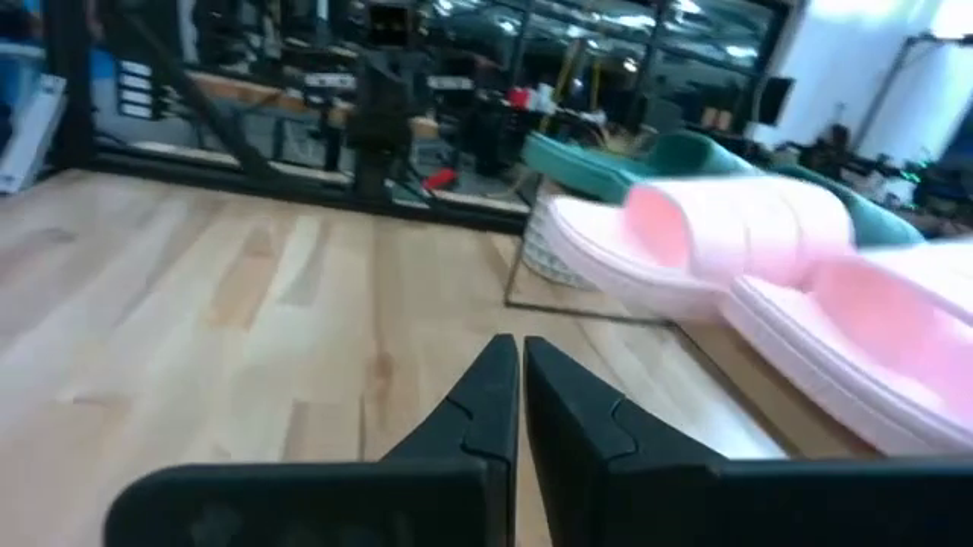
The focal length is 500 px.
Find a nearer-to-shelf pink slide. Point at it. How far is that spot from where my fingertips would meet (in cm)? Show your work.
Where the fingertips would meet: pixel (532, 355), depth ≈ 10.9 cm
Nearer-to-shelf pink slide: pixel (697, 233), depth ≈ 19.9 cm
Forward = object depth - fingertip depth = 19.9 - 10.9 = 9.0 cm
Right of the fingertips ≈ 7.5 cm
Down from the fingertips ≈ -3.4 cm
Straight-line distance = √(forward² + right² + down²) = √(9.0² + 7.5² + (-3.4)²) = 12.2 cm
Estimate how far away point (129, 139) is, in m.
0.654
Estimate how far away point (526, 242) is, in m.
0.649
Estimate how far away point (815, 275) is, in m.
0.204
